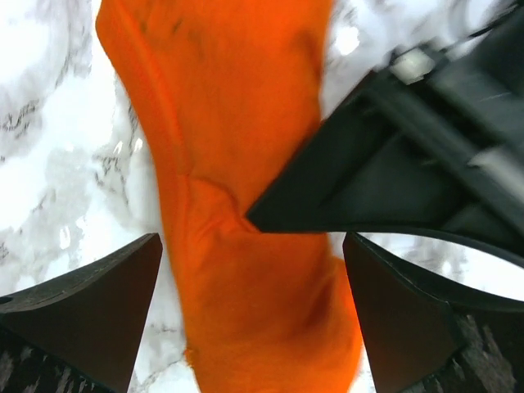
sideways offset the orange t-shirt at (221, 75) vs gripper
Answer: 11 mm to the left
How much further along its pointing direction must the tool tip go to reach the level of the orange t-shirt?
Answer: roughly 37 mm
